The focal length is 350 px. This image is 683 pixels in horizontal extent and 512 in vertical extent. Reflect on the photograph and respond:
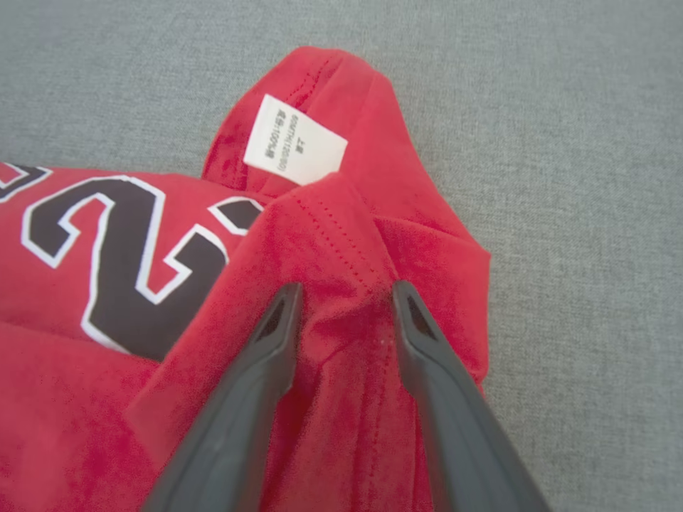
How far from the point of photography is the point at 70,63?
19.0 centimetres

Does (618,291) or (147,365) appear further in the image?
(618,291)

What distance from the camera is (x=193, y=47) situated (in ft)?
0.613

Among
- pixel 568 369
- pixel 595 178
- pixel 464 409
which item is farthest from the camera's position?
pixel 595 178

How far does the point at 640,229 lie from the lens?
131 mm

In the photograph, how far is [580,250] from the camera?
5.11 inches

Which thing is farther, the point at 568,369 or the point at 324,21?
the point at 324,21

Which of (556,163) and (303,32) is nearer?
(556,163)

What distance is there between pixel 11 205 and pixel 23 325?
1.83 inches

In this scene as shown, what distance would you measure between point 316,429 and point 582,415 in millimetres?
94

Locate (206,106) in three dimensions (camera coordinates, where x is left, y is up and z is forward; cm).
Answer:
(6.3, 7.0, 16.9)

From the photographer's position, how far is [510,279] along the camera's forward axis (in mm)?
128

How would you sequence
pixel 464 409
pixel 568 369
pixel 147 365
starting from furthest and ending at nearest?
pixel 568 369, pixel 147 365, pixel 464 409

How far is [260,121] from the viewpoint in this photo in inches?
4.54

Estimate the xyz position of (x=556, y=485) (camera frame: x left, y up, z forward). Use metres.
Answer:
(-0.073, -0.078, 0.105)

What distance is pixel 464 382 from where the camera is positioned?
0.071m

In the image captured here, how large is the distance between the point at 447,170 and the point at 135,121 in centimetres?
14.6

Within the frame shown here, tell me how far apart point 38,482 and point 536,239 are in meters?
0.172

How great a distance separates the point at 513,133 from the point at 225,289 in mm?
137

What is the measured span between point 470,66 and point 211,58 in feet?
0.421

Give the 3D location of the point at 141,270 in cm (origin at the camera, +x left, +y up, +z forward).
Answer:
(5.9, -0.4, 10.4)

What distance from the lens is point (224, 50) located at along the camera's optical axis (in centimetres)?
18.4

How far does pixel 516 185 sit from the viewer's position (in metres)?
0.142
